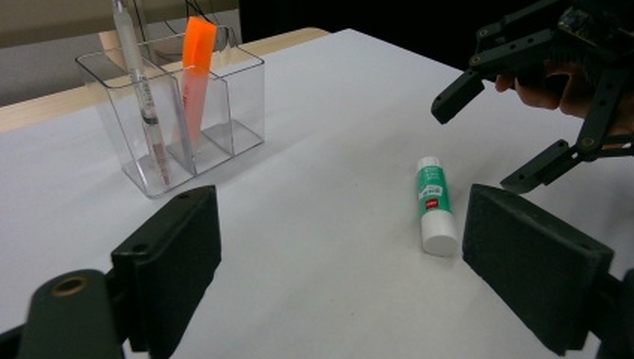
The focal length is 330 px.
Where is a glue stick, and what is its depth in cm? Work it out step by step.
Position in the image: (438, 234)
Edge pixels: (419, 207), (449, 205)
Apparent size = sqrt((449 - 419)^2 + (207 - 205)^2) = 30 px
Physical size ≈ 2.3 cm
Depth = focal length * physical size / apparent size = 330 * 2.3 / 30 = 25.3 cm
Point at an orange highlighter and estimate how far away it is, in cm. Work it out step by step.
Position in the image: (201, 29)
Edge pixels: (186, 121), (202, 19)
Apparent size = sqrt((202 - 186)^2 + (121 - 19)^2) = 103 px
Physical size ≈ 8.1 cm
Depth = focal length * physical size / apparent size = 330 * 8.1 / 103 = 26.0 cm
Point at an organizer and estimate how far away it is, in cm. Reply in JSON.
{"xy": [159, 165], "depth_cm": 25.6}
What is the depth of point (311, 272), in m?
0.23
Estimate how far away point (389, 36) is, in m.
1.11
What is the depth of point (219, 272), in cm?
22.7
